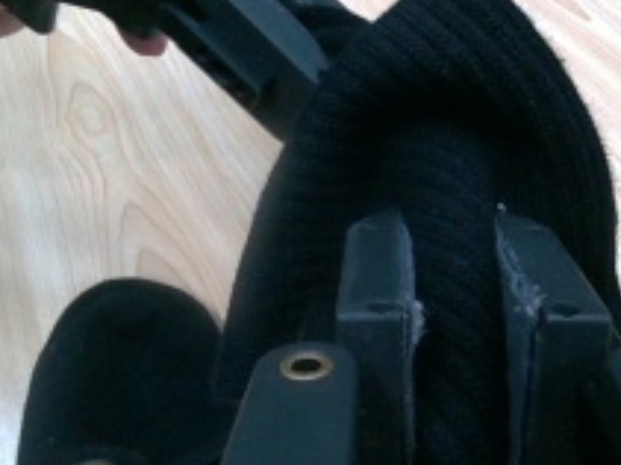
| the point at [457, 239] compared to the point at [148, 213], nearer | point at [457, 239] |
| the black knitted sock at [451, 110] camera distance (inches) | 3 |
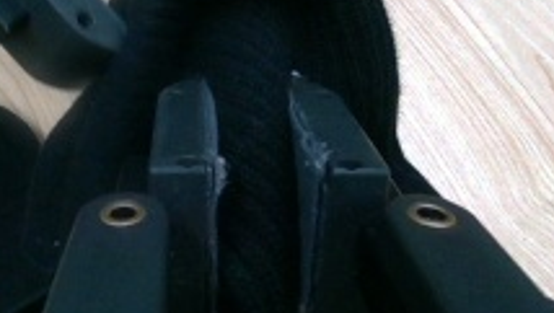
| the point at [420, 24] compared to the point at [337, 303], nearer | point at [337, 303] |
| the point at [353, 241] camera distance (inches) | 3 |
